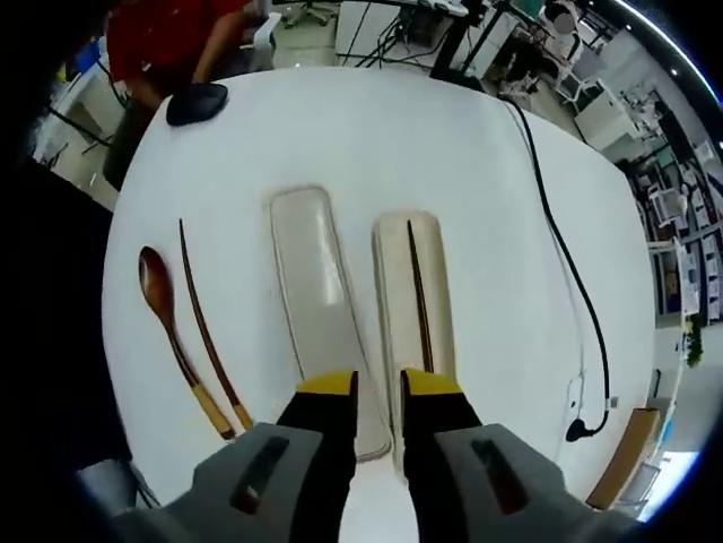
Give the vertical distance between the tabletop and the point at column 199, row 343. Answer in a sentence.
Relative to the tabletop, the height of the point at column 199, row 343 is 0.0 cm.
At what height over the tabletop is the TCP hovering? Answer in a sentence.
The tool tip's height over the tabletop is 5.6 cm.
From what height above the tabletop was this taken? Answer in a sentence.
The lens's height over the tabletop is 18.9 cm.
